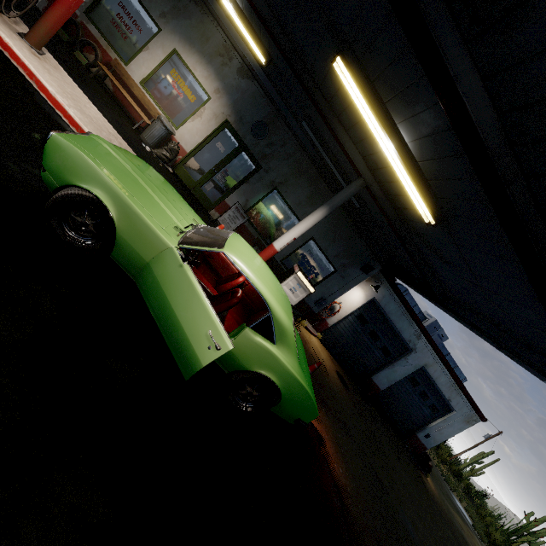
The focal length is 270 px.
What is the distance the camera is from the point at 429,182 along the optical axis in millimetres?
4199

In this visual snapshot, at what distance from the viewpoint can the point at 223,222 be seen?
32.2 ft

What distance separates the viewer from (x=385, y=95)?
376 cm

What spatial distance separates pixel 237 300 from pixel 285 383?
132cm

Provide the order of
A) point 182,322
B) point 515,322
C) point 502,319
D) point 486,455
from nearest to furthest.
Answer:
point 182,322 < point 515,322 < point 502,319 < point 486,455

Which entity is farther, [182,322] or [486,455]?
[486,455]

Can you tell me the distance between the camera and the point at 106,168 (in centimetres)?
312

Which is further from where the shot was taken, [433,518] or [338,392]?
[433,518]

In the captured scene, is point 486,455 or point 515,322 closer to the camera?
point 515,322

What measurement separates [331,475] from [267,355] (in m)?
3.49

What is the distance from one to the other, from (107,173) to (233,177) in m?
7.13

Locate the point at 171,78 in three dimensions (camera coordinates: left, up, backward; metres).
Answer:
(3.30, 6.28, -8.84)

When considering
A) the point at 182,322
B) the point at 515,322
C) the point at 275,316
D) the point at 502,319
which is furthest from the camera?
the point at 502,319

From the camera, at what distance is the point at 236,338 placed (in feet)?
11.7

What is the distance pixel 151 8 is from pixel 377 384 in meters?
17.0

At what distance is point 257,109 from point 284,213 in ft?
11.6

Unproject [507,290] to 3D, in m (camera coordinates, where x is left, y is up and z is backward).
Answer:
(-3.66, -0.27, -4.26)

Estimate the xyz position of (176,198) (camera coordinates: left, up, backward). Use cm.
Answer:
(159, 123, -448)

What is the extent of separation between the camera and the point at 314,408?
4.07m

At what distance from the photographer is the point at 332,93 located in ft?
17.0

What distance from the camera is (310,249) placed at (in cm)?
1061

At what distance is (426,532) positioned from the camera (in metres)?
8.33

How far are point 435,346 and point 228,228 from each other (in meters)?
11.0
